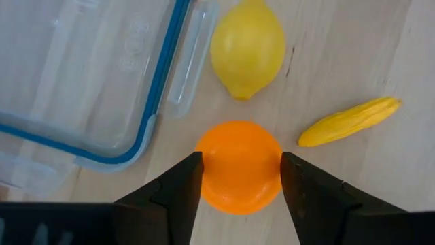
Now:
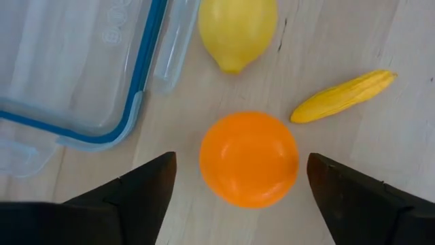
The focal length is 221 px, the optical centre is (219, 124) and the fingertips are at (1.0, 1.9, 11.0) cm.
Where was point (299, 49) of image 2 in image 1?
[306, 75]
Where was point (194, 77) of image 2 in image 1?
[205, 102]
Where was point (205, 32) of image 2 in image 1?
[216, 61]
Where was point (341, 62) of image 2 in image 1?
[347, 88]
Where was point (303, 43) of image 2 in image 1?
[310, 70]
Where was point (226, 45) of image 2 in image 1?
[237, 74]
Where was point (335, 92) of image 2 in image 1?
[341, 117]
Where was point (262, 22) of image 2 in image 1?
[270, 53]
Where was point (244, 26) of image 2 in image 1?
[253, 56]
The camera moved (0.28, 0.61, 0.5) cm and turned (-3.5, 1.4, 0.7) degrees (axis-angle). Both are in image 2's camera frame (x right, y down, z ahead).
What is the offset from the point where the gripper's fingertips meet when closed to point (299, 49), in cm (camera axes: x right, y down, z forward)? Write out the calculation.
In image 1: (306, 75)
Lens distortion: small, but the point shifts too little to triangulate reliably
Depth ≈ 14.0 cm
Right of the camera = (x − centre x) × depth / focal length = (299 − 219) × 14.0 / 221 = 5.1 cm
Down from the camera = (y − centre y) × depth / focal length = (49 − 124) × 14.0 / 221 = -4.8 cm
From the fingertips = (right, down, depth) − fingertips = (5.1, -4.8, 14.0) − (1.0, 1.9, 11.0) = (4.1, -6.7, 3.0) cm
If I closed now, would that point be between the fingertips? no
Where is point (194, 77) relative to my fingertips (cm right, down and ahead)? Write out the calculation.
In image 1: (205, 102)
Lens distortion: small, but the point shifts too little to triangulate reliably
Depth ≈ 13.8 cm
Right of the camera = (x − centre x) × depth / focal length = (194 − 219) × 13.8 / 221 = -1.6 cm
Down from the camera = (y − centre y) × depth / focal length = (77 − 124) × 13.8 / 221 = -2.9 cm
From the fingertips = (right, down, depth) − fingertips = (-1.6, -2.9, 13.8) − (1.0, 1.9, 11.0) = (-2.6, -4.8, 2.8) cm
If I closed now, would that point be between the fingertips? no
